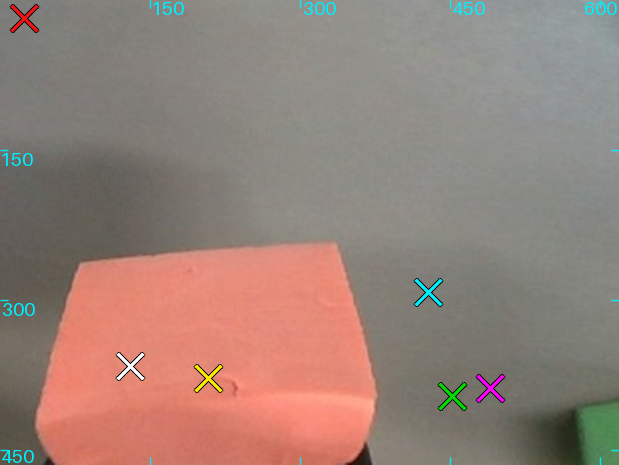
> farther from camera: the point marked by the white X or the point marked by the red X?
The point marked by the red X.
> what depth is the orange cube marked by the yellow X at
0.142 meters.
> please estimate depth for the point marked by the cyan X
0.319 meters.
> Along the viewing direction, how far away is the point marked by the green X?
0.336 meters.
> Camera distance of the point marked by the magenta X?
0.335 meters.
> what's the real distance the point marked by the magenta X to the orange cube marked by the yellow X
0.219 meters.
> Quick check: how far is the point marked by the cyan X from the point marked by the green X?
0.050 meters.
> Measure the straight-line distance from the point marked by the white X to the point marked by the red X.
0.182 meters.
